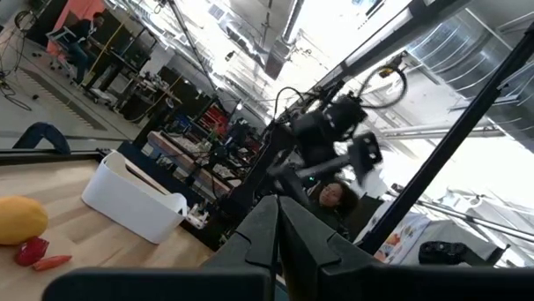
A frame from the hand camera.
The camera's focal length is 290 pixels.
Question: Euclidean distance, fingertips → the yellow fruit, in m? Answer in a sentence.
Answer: Distance from the claw tips to the yellow fruit is estimated at 0.356 metres.

